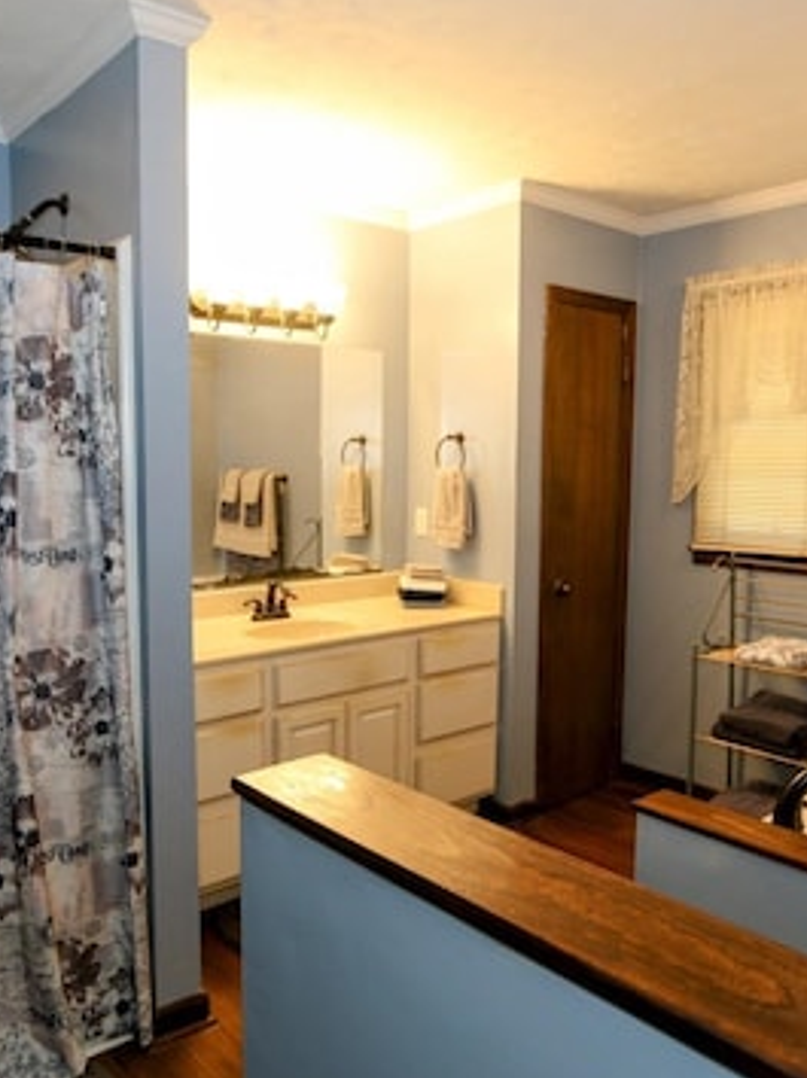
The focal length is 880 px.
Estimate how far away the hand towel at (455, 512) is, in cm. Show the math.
Opposite edges: (451, 464), (451, 549)
Actual size ≈ 33.2 cm
Size in pixels = 549 - 464 = 85 px
Distance from the camera = focal length · actual size / size in pixels = 880 · 33.2 / 85 = 343.7 cm
